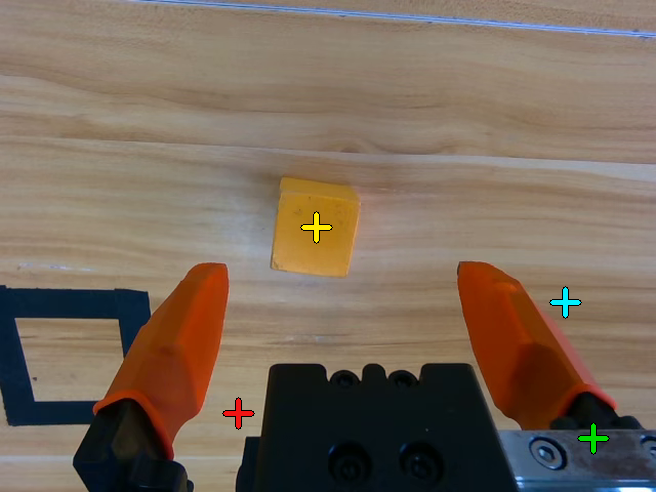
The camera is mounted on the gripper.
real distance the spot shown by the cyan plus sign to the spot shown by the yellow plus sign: 0.18 metres
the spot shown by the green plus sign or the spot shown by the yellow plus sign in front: The spot shown by the green plus sign
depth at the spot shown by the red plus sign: 0.27 metres
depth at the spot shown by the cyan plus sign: 0.26 metres
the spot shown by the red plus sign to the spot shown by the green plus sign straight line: 0.24 metres
